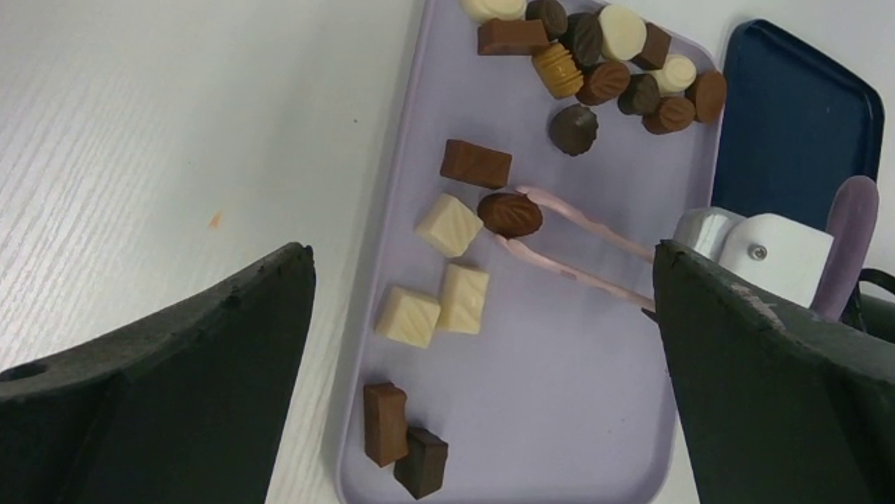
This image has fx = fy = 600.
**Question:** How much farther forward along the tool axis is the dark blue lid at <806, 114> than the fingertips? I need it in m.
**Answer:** Approx. 0.256 metres.

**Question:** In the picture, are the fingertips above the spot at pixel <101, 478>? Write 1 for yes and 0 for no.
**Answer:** 1.

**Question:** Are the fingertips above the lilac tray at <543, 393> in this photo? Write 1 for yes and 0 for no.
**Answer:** 1.

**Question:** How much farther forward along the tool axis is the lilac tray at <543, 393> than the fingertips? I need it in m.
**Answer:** Approx. 0.046 metres.

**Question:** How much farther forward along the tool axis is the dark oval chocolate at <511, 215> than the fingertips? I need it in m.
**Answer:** Approx. 0.103 metres.

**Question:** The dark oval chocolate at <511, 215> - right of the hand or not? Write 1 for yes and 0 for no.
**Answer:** 1

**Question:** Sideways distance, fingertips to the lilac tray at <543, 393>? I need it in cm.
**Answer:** Should be 3.4 centimetres right.

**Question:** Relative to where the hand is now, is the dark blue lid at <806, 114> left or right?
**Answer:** Right, as far as I can tell.

